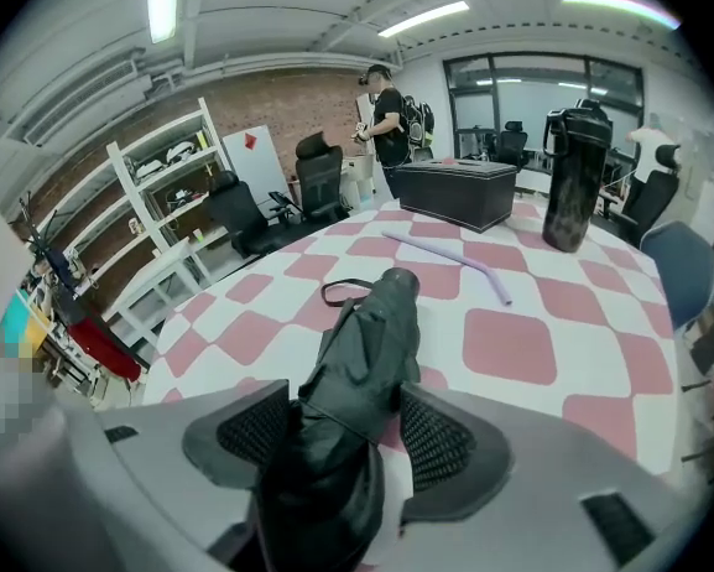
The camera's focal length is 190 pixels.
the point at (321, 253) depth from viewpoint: 32.6 cm
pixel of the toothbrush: can't see any toothbrush
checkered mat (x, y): (505, 342)
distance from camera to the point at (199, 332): 22.0 cm
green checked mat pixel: can't see any green checked mat
